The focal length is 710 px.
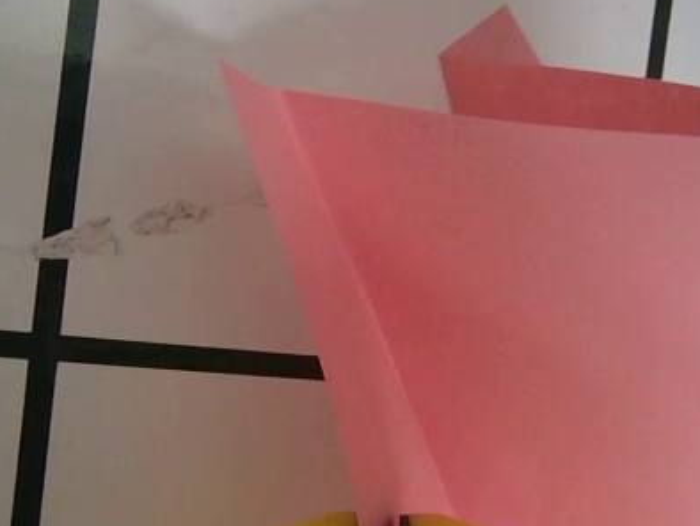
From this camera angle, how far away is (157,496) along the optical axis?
0.109 meters

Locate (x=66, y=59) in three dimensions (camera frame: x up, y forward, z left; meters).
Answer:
(0.029, 0.103, 0.041)

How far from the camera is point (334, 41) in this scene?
0.374 feet

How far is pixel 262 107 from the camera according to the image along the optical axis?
11.1 cm

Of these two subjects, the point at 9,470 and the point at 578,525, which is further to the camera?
the point at 578,525

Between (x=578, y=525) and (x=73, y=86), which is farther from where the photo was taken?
(x=578, y=525)

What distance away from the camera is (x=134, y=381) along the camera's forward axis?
0.107 m

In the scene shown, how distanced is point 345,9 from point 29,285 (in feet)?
0.211

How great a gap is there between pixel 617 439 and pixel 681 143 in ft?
0.189

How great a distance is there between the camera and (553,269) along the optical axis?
0.122 m

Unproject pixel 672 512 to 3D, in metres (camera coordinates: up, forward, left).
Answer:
(-0.049, 0.135, -0.064)

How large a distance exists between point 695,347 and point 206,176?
9.7cm

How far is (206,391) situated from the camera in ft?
0.362

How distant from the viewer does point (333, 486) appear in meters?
0.116

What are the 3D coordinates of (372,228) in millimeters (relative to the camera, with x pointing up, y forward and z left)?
(6, 116, -4)

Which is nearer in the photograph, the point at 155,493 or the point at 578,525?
the point at 155,493

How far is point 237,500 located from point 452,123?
0.071 m

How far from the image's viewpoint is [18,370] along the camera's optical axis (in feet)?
0.337

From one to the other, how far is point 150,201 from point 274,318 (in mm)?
26

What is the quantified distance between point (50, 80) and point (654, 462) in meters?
0.124

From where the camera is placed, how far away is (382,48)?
0.381 ft
